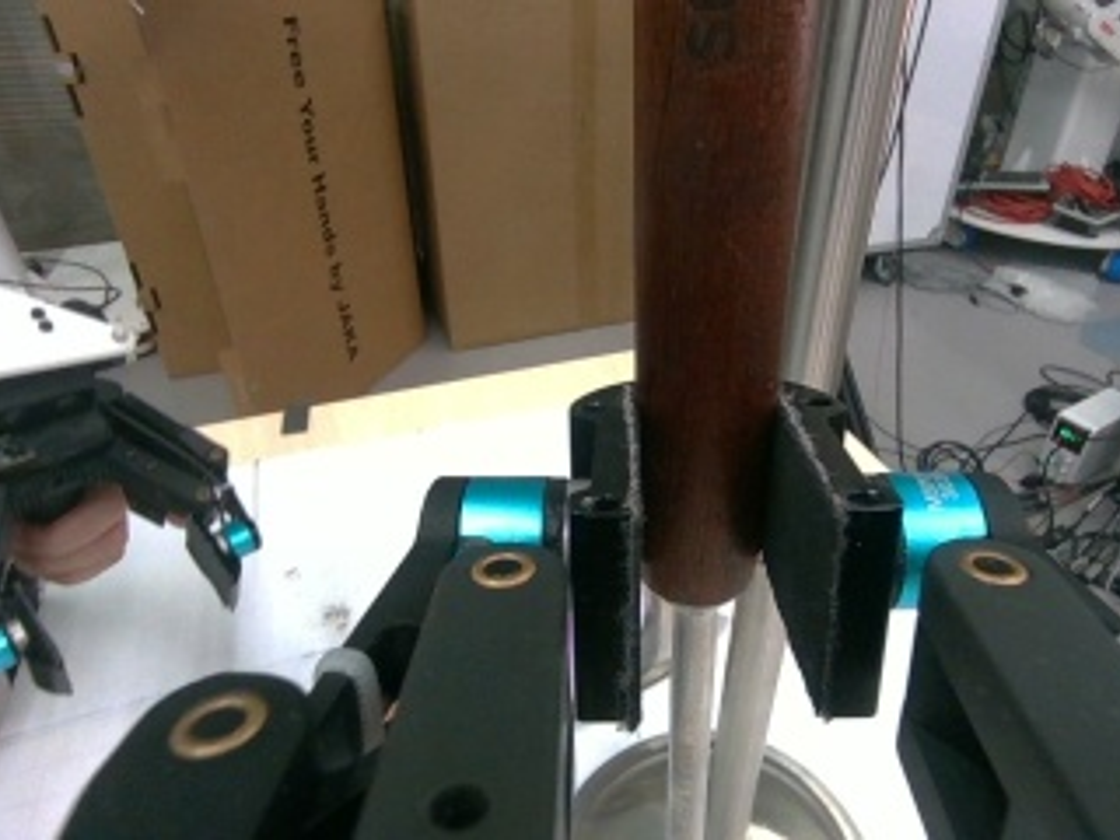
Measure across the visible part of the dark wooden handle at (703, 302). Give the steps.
Physical size ≈ 1.7 cm
Edge pixels: (638, 302), (782, 302)
Size in pixels = 782 - 638 = 144 px
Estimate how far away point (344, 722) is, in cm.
6.1
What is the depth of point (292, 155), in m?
1.398
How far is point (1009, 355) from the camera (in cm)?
212.4
